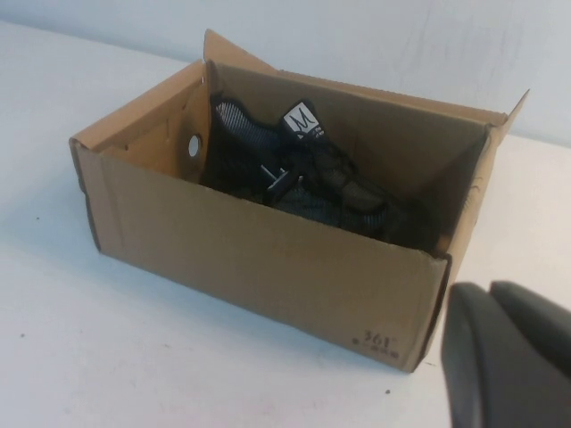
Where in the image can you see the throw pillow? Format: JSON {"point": null}
